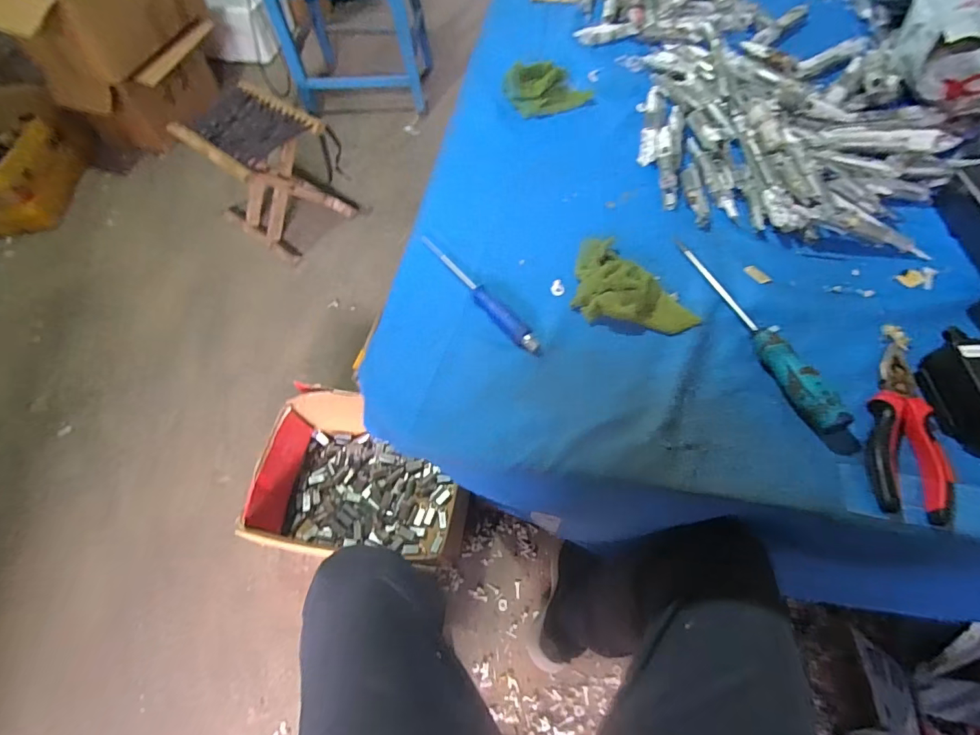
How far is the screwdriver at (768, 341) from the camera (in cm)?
43.9
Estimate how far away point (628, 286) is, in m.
0.441
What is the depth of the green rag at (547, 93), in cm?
62.1
